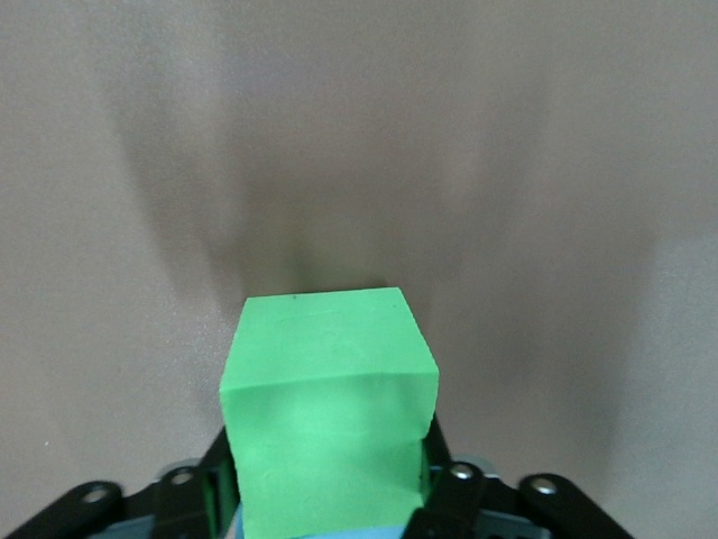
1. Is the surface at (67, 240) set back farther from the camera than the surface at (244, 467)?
yes
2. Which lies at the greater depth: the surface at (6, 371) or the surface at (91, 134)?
The surface at (6, 371) is more distant.
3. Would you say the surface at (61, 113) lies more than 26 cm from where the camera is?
no
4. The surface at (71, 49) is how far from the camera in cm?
Estimated at 12.8 cm.
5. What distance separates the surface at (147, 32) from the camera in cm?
Close to 12.9 cm.
